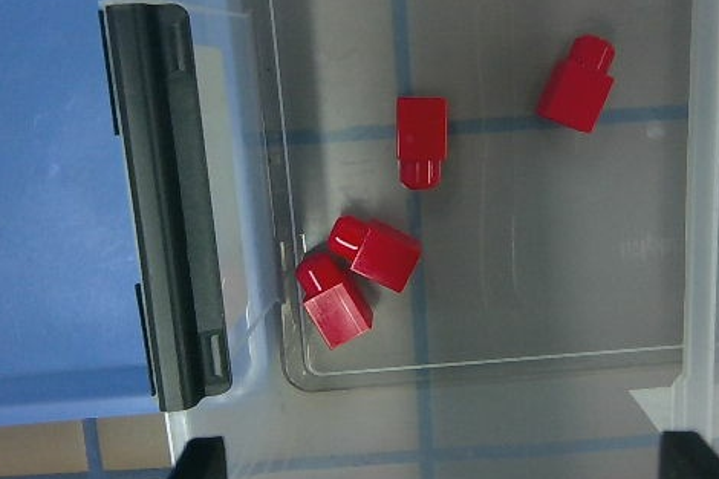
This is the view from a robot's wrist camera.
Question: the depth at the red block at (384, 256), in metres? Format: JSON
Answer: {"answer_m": 0.440}

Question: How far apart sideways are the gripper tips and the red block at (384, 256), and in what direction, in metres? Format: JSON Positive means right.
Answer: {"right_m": -0.014}

